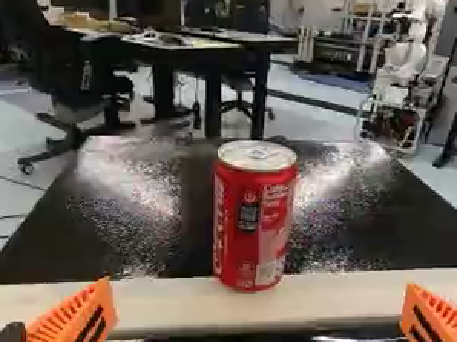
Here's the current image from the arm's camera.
- Which side edge of the image is the pale strip at [367, 293] close to, left or right?
- right
- To decrease the gap between the pale strip at [367, 293] and the red can at [256, 221] by moving only the pale strip at [367, 293], do I sweep it left or right in the image?
- left
- If the picture loses rows of pixels from its bottom, does the pale strip at [367, 293] outlast the red can at [256, 221]?
- no
